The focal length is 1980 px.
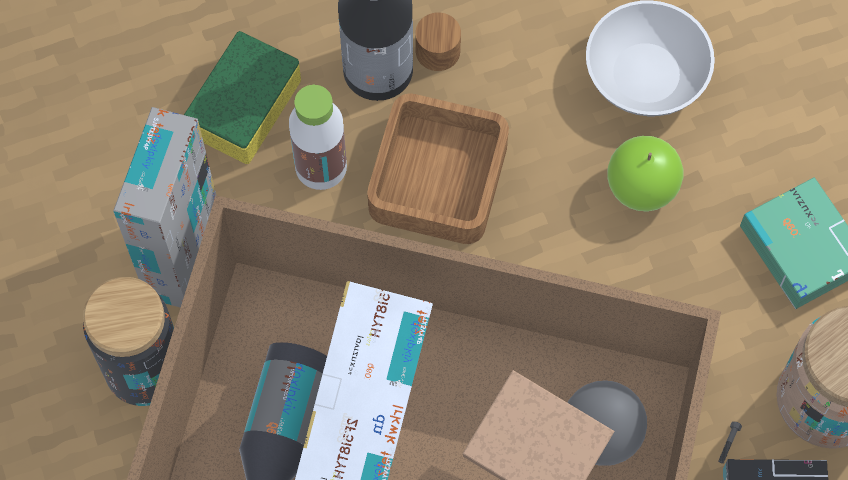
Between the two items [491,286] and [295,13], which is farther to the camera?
[295,13]

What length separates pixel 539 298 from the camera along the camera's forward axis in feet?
5.08

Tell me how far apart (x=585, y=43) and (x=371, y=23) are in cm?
22.7

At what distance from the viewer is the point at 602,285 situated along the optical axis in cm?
151.3

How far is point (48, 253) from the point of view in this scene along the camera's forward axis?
1.65 m

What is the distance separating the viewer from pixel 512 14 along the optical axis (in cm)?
173.7

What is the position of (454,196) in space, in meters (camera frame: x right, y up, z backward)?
(0.026, 0.037, -1.668)

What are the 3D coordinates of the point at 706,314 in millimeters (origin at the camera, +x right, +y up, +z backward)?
(215, -57, -1504)

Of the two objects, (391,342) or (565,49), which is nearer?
(391,342)

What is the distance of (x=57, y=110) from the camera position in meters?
1.70

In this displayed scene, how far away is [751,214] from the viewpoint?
1.64m

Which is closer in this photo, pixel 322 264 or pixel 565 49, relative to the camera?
pixel 322 264

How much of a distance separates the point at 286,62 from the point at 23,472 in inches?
15.91

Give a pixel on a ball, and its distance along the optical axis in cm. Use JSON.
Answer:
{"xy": [614, 415], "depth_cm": 152.7}

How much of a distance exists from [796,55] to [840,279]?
21.8cm

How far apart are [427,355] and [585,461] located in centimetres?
20.0

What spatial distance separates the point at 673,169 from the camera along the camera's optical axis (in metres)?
1.62

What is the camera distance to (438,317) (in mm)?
1627
